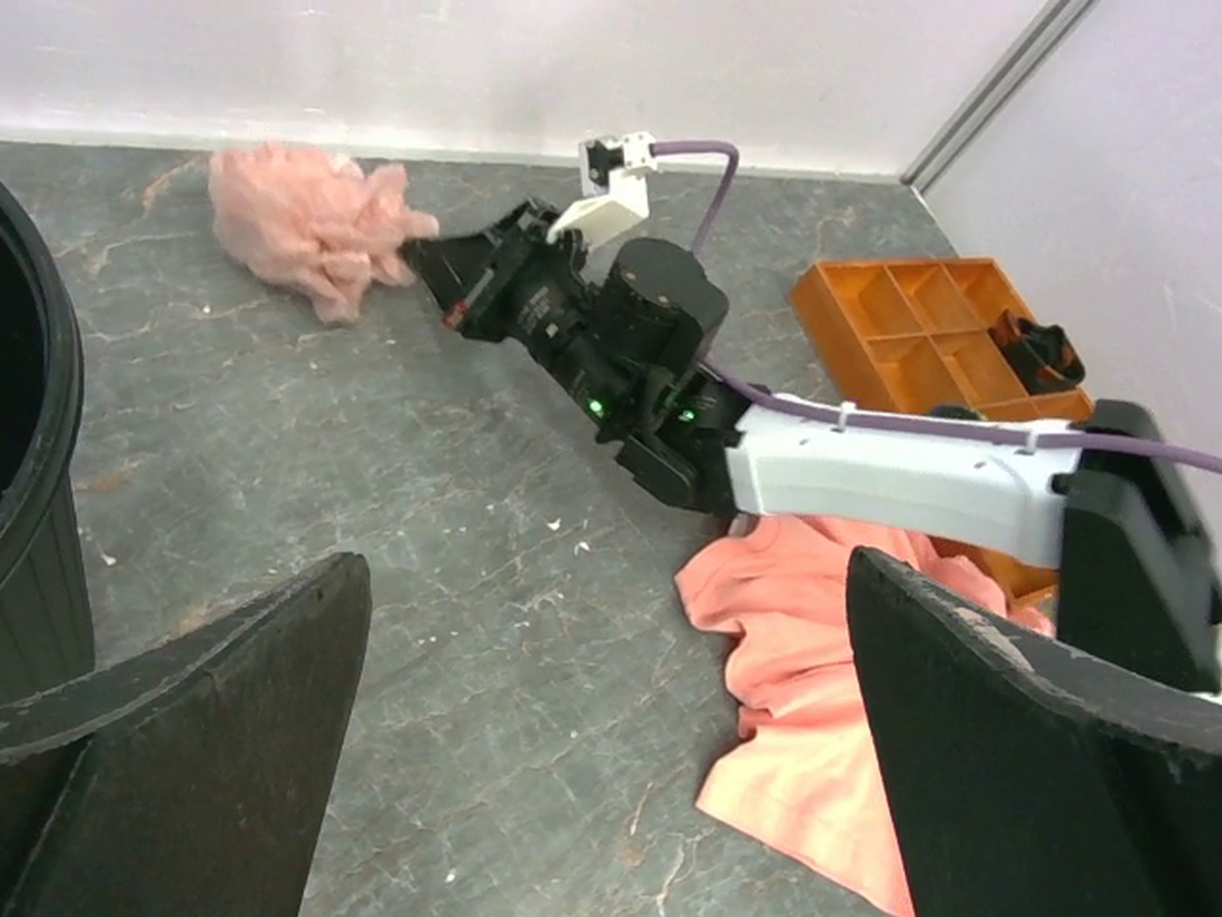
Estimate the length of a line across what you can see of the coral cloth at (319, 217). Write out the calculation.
True size ≈ 9.7 cm
Endpoints: (304, 293), (332, 155)
Size in the image = √((332 − 304)² + (293 − 155)²) = 141 px
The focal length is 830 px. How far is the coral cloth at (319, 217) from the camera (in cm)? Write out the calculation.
Distance = focal length × true size / size in the image = 830 × 9.7 / 141 = 57.1 cm
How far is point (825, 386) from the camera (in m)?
0.750
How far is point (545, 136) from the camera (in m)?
0.761
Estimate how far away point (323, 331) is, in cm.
58.1
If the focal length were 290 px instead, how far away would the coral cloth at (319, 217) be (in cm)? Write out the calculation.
Distance = focal length × true size / size in the image = 290 × 9.7 / 141 = 20.0 cm
